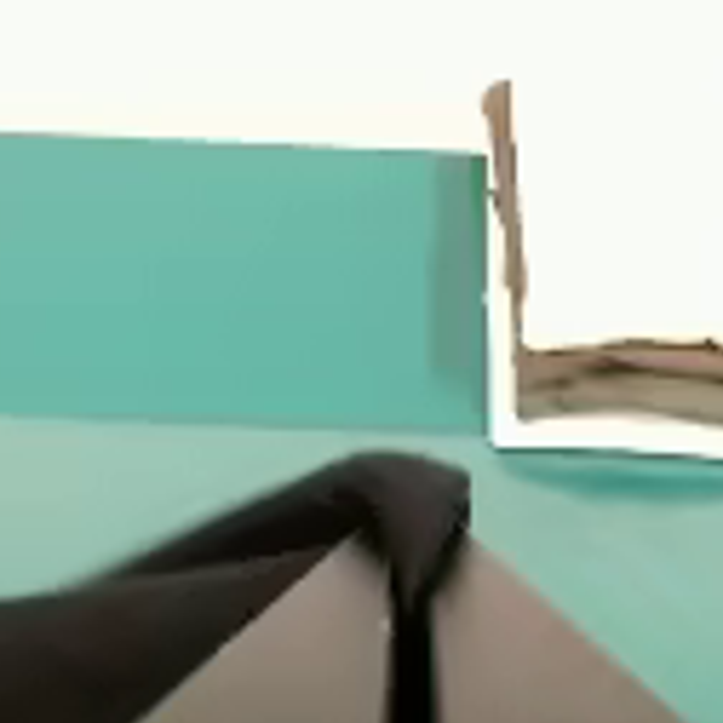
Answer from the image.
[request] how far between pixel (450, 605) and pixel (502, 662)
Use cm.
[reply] The 3D distance between pixel (450, 605) and pixel (502, 662) comes to 1.5 centimeters.
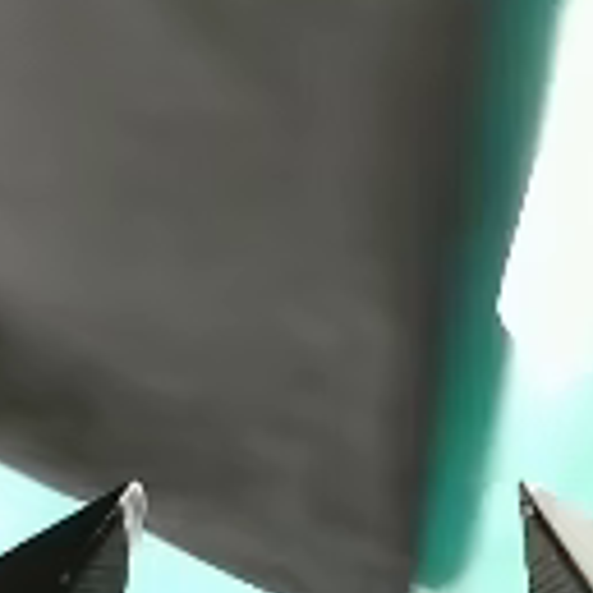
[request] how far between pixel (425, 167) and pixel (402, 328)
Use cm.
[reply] The 3D distance between pixel (425, 167) and pixel (402, 328) comes to 3.7 centimeters.
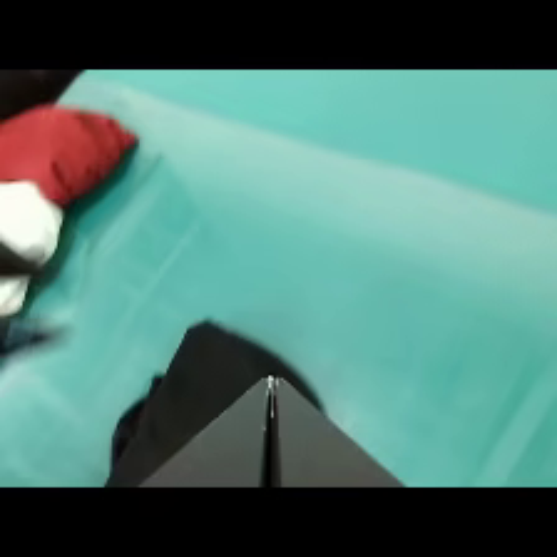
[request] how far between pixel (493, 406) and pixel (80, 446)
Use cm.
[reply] The 3D distance between pixel (493, 406) and pixel (80, 446) comes to 46.6 centimeters.
